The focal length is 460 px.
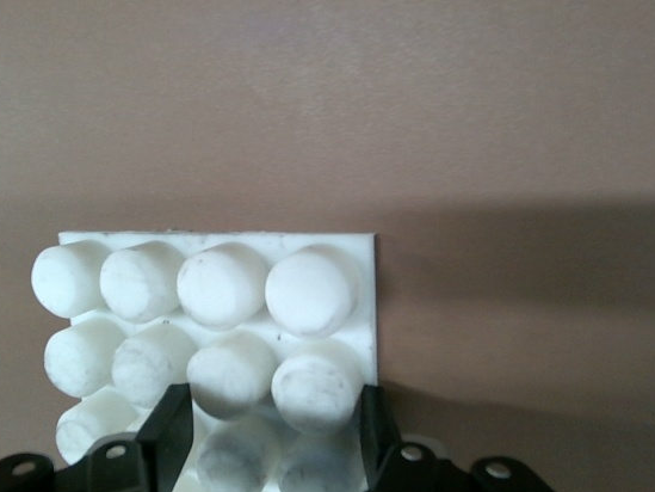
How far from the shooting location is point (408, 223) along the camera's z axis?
14.5 centimetres

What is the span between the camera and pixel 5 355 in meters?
0.209

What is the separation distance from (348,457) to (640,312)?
9.5 cm

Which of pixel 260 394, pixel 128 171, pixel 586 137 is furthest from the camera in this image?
pixel 128 171

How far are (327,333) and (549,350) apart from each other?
0.218 ft

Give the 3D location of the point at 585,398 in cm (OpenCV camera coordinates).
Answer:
(7.6, 4.5, 13.9)

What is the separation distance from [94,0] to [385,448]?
0.589 feet

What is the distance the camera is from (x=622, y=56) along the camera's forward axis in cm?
12.2

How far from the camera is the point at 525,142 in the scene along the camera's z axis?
13.2 centimetres

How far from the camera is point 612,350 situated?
135 millimetres

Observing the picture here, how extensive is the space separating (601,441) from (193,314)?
0.421ft

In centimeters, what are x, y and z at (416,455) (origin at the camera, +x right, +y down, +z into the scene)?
(2.2, 5.1, 11.4)

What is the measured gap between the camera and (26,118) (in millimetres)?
182

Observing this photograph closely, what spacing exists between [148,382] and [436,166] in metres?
0.116

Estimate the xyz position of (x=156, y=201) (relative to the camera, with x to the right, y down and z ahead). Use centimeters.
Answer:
(-6.4, -1.7, 17.1)

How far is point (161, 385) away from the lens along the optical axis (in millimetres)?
152

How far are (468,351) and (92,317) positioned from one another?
136mm

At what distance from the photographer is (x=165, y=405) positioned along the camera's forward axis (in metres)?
0.139

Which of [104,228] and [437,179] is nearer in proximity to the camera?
[437,179]

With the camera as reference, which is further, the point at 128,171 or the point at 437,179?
the point at 128,171

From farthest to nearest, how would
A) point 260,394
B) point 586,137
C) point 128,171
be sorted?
point 128,171
point 260,394
point 586,137

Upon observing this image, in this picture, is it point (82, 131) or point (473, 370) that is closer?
point (473, 370)

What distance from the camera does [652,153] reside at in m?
0.124
